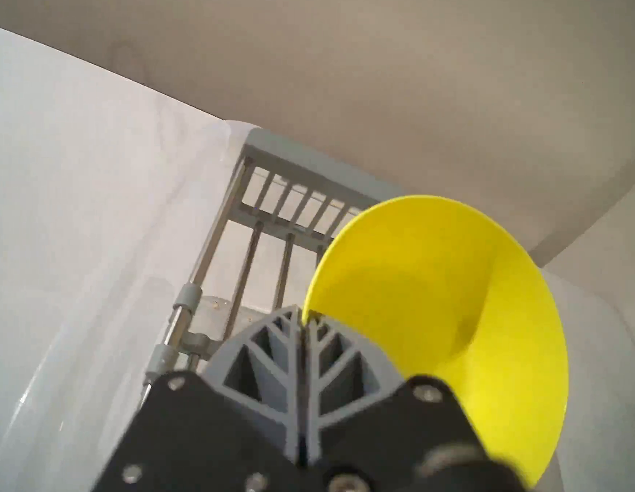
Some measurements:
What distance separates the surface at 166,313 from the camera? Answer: About 0.405 m from the camera.
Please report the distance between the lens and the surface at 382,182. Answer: It's 0.337 m away.
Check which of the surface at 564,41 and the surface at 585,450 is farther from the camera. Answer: The surface at 564,41 is the farther one.
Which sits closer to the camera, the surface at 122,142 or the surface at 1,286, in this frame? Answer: That would be the surface at 1,286.
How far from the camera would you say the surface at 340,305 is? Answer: The depth is 0.186 m.
